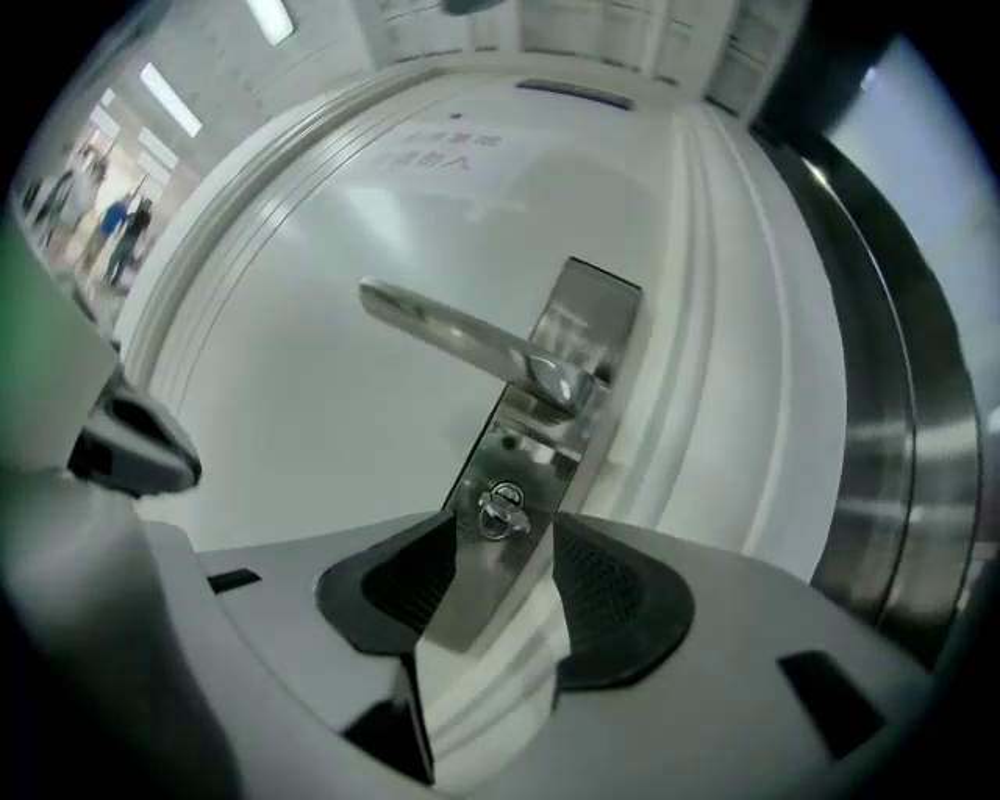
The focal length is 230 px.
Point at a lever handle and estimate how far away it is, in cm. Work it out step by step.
Pixel: (446, 332)
Endpoints: (464, 359), (484, 322)
Apparent size = √((484 - 464)² + (359 - 322)²) = 42 px
True size ≈ 2.0 cm
Depth = focal length × true size / apparent size = 230 × 2.0 / 42 = 11.0 cm
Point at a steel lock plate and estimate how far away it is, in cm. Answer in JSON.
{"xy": [589, 321], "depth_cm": 17.1}
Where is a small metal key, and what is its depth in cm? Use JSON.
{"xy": [502, 508], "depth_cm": 14.1}
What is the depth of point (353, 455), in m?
0.161
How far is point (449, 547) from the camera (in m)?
0.091
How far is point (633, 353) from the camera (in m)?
0.168
